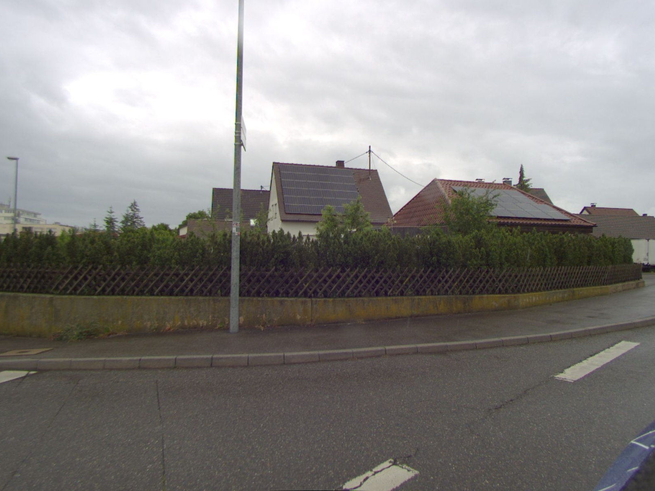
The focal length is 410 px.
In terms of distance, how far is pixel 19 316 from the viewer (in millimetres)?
7894

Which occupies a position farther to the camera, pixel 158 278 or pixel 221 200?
pixel 221 200

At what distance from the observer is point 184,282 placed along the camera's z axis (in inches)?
306

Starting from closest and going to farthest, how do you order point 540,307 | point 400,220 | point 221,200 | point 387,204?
point 540,307
point 400,220
point 387,204
point 221,200

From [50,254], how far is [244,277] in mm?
3959

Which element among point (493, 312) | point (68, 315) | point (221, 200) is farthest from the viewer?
point (221, 200)

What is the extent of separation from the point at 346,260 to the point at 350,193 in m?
25.5

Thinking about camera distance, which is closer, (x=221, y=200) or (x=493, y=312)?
(x=493, y=312)

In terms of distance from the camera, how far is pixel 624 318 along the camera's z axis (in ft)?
27.0

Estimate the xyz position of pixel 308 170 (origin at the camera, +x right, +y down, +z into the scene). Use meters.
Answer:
(-1.57, -5.99, 33.75)

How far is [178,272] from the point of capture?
780 centimetres

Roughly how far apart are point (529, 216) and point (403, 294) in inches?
519

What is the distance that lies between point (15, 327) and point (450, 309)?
29.0ft

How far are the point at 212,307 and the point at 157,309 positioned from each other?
1042mm

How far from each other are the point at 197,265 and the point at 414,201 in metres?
17.5

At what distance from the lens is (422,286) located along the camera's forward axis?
902cm

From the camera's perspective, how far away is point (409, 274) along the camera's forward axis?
855 cm

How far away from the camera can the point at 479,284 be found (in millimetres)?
9400

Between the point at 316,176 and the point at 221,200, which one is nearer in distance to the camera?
the point at 316,176

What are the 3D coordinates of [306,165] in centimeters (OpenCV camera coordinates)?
(-178, -643, 3386)

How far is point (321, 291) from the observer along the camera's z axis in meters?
7.84

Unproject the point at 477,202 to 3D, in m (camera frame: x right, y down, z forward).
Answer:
(5.13, -1.41, 14.05)

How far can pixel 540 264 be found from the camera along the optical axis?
1081 cm
